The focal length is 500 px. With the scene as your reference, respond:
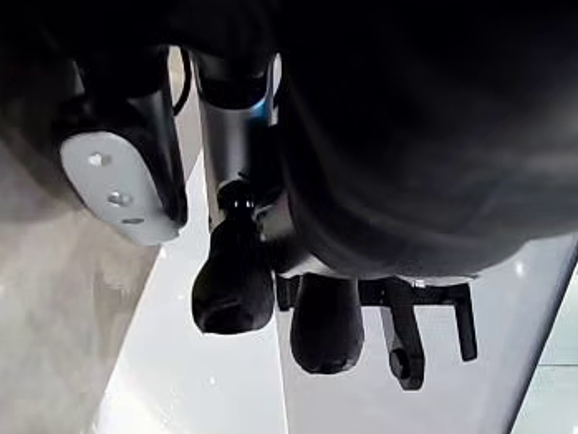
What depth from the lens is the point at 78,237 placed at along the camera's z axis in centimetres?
11.6

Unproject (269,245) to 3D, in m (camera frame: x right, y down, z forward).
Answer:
(-0.004, 0.007, 0.107)

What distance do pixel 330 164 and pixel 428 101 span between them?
0.051 ft

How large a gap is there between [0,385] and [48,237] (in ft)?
0.100

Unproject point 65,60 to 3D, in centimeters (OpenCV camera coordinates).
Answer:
(-4.1, -2.8, 9.7)

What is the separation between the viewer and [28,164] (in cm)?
9.9

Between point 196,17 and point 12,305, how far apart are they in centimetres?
6.1

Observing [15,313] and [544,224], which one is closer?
[544,224]

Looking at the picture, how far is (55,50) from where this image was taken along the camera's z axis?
9.3 cm

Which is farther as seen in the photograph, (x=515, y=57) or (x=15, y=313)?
(x=15, y=313)

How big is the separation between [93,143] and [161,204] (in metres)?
0.023

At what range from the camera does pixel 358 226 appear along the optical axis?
0.070 m

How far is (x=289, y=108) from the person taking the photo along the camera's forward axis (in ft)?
0.227

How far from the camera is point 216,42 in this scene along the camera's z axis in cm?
7.9

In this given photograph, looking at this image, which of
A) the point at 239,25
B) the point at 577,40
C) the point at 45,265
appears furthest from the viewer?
the point at 45,265

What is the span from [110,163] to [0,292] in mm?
30

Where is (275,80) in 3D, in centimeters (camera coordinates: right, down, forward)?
(-0.3, -2.6, 10.1)

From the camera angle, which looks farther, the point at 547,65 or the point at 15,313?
the point at 15,313

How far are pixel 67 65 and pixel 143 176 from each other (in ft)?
0.080

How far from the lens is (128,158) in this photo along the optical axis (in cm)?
9.3

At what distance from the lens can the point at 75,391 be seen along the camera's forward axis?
0.124 metres

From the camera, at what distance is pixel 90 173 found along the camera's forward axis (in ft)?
0.315

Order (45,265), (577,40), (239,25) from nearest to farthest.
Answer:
(577,40), (239,25), (45,265)
